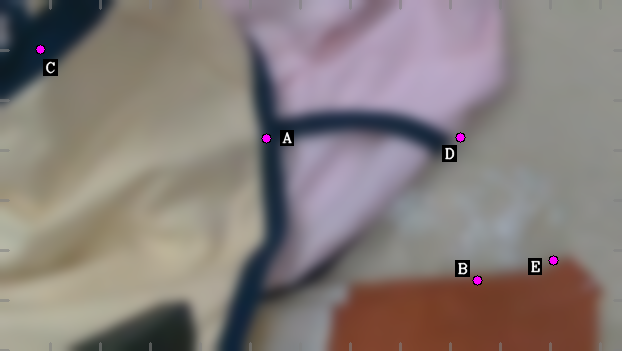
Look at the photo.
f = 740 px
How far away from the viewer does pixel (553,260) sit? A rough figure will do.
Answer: Pixel (553,260) appears at a camera distance of 27 cm.
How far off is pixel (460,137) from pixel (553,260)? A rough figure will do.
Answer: The actual distance between pixel (553,260) and pixel (460,137) is close to 6 cm.
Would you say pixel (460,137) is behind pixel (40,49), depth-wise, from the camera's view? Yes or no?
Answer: yes
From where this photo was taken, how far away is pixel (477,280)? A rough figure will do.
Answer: The picture puts pixel (477,280) at a depth of 26 cm.
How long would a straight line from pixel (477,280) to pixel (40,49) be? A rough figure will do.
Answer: The distance from pixel (477,280) to pixel (40,49) is 16 cm.
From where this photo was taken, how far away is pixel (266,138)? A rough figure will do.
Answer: Looking through the camera, pixel (266,138) is about 28 cm away.
